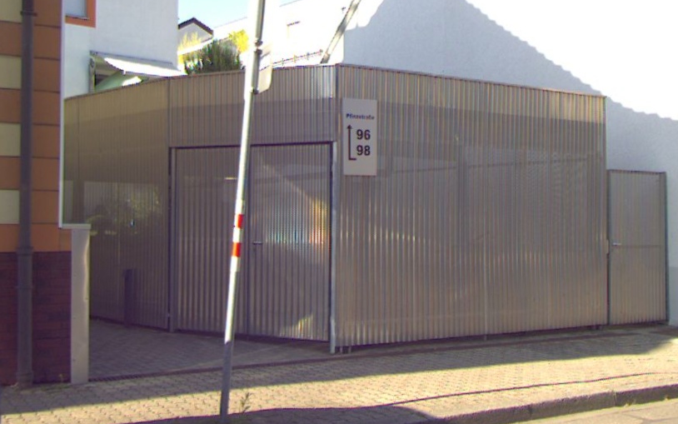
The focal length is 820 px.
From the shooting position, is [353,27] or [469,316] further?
[353,27]

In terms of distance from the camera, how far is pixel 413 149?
930 centimetres

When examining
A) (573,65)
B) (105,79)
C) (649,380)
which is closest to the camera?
(649,380)

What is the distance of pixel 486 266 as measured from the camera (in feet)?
32.8

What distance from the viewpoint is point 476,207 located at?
9799 mm

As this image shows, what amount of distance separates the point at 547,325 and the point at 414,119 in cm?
318

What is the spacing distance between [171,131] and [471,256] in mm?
3805

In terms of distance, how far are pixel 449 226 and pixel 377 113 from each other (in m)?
1.55

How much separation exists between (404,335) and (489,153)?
94.8 inches

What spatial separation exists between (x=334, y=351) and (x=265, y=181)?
1935mm

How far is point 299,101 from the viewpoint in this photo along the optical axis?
8.90 metres

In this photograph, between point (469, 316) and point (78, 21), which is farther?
point (78, 21)

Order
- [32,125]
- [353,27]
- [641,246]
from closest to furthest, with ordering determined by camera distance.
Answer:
[32,125]
[641,246]
[353,27]

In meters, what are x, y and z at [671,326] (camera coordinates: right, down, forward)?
(4.64, 1.53, 11.79)

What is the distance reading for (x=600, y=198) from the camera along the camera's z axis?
11.1 meters

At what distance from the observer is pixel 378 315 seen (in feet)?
29.9

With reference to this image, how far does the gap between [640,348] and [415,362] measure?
121 inches

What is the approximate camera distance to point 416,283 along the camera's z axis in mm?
11398

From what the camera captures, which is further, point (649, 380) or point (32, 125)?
point (649, 380)

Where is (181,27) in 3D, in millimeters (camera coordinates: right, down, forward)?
(-13809, -15482, 70786)

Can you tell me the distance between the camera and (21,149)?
668 cm

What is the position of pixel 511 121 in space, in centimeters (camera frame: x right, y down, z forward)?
(212, -108, 1023)

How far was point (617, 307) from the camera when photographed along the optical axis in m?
11.4
